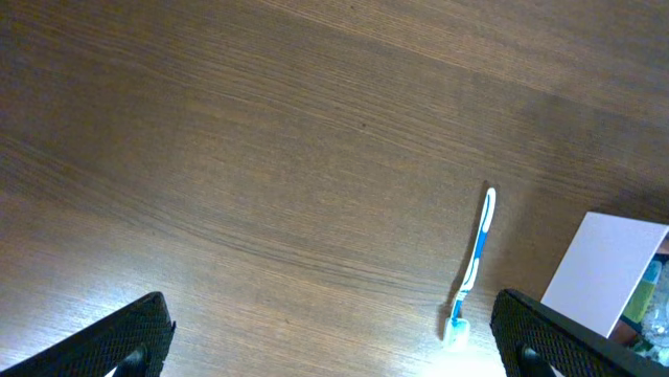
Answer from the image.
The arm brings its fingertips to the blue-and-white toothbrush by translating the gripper 136mm to the right, 246mm down and 197mm forward.
